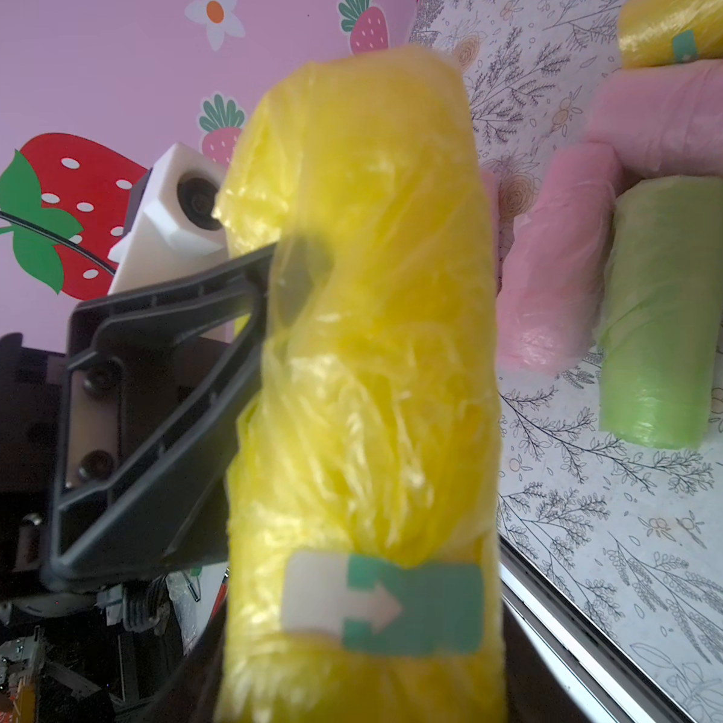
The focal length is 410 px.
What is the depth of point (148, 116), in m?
0.446
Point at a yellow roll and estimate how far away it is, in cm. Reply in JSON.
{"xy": [670, 31], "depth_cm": 23.7}
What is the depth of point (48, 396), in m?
0.106
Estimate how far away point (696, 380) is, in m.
0.209
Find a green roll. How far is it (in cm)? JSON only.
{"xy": [670, 259], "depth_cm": 21.6}
